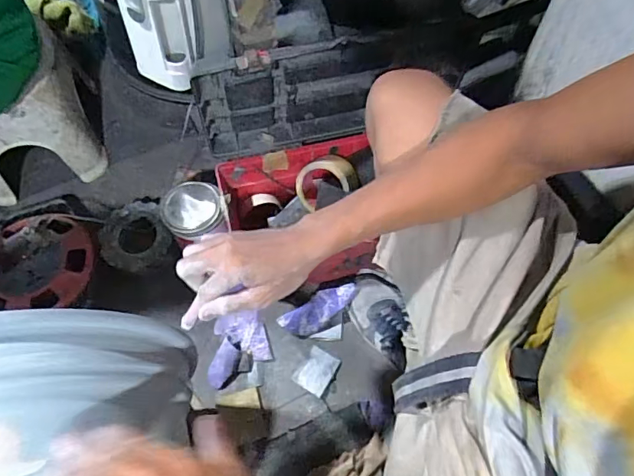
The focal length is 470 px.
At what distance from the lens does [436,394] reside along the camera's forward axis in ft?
1.470

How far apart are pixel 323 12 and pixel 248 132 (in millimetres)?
329

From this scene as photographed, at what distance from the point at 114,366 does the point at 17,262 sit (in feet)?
1.491

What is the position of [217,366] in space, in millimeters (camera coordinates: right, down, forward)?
(-162, 209, 754)

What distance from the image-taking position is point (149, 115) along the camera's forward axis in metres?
1.009

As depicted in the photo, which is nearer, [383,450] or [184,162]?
[383,450]

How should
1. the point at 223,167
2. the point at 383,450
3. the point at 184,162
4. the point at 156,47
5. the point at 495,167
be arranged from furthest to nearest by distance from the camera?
the point at 184,162
the point at 223,167
the point at 383,450
the point at 156,47
the point at 495,167

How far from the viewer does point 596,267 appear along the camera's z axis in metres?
0.319

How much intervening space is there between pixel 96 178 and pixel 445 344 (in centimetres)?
74.8

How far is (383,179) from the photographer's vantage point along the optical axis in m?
0.476

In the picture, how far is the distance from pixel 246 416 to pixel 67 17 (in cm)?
91.0

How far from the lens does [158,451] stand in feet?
1.116

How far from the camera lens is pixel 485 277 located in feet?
1.589

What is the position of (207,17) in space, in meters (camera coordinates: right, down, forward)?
(-0.146, -0.292, 0.611)

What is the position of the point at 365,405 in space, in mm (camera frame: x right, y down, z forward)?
(75, 261, 737)

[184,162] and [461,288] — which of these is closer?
[461,288]

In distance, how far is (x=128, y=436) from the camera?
360 mm

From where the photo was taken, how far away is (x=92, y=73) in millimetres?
1000

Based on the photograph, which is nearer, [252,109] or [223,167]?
[252,109]

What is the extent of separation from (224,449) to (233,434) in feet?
1.193

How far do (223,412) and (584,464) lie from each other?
53.9cm

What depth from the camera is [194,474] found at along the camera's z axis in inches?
12.36

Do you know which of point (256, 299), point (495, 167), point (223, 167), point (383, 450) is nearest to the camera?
point (495, 167)
